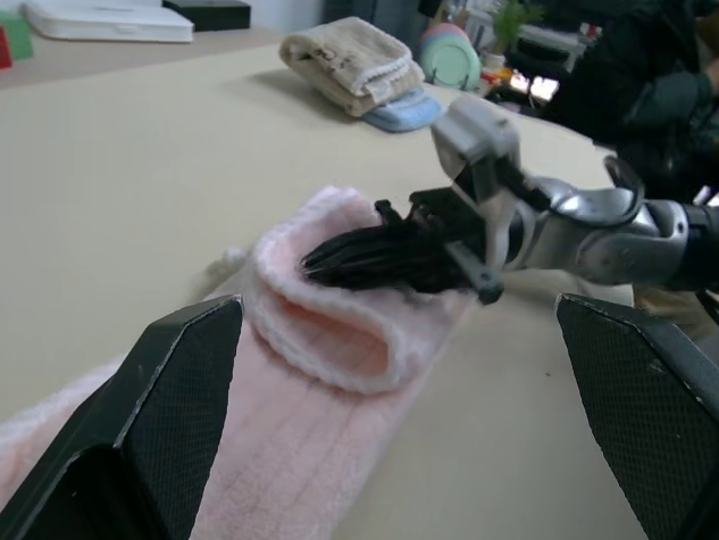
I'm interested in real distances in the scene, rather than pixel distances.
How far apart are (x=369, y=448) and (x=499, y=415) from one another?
0.249 feet

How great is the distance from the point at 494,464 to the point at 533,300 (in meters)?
0.151

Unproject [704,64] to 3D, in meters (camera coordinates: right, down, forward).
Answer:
(0.802, -0.478, 1.023)

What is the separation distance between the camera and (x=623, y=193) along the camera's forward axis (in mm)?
275

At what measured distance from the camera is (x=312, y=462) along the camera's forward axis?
0.182 metres

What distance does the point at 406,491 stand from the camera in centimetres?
18.4

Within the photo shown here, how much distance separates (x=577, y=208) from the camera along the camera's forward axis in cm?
26.3

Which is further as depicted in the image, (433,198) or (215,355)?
(433,198)

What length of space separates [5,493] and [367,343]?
0.490ft

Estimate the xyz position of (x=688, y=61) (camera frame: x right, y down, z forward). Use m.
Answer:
(0.766, -0.485, 1.024)

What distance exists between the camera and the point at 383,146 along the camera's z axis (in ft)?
1.646

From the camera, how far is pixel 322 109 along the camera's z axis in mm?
555

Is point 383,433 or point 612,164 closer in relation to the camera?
point 383,433

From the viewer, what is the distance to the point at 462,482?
0.636 feet

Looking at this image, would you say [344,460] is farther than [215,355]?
Yes

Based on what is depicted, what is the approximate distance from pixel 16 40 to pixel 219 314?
0.574 m

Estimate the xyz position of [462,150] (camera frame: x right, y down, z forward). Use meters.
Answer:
(0.051, -0.058, 0.218)

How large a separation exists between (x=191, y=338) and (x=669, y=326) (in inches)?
3.16

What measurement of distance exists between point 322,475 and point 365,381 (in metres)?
0.045

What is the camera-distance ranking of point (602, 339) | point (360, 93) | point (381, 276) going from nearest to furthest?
point (602, 339) → point (381, 276) → point (360, 93)

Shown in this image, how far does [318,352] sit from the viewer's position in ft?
0.708

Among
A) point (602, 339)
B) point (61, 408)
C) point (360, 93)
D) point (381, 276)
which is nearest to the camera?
point (602, 339)

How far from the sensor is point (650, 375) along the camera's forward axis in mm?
69
